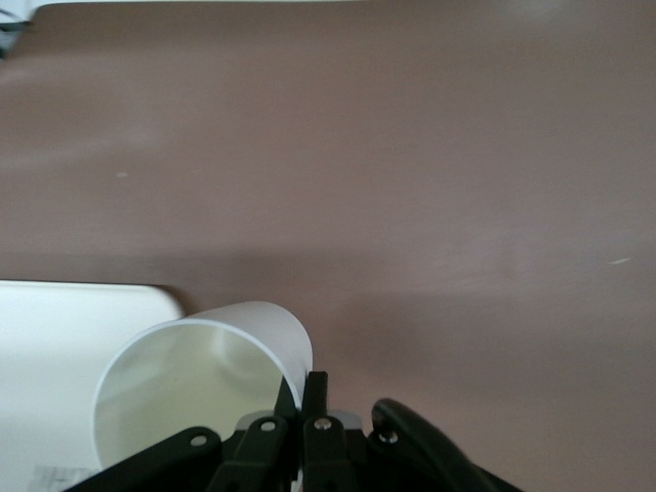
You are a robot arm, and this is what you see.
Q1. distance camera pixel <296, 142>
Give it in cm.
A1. 31 centimeters

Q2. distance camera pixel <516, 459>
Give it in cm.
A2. 28 centimeters

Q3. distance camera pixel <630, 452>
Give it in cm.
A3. 27 centimeters

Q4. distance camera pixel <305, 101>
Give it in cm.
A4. 31 centimeters

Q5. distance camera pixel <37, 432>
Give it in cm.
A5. 32 centimeters

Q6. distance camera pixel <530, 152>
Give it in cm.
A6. 29 centimeters

